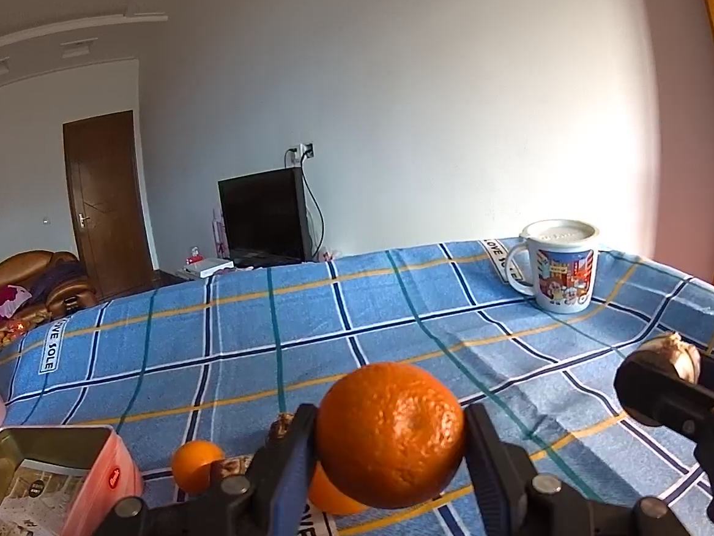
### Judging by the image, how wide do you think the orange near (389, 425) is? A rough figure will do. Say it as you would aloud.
four centimetres

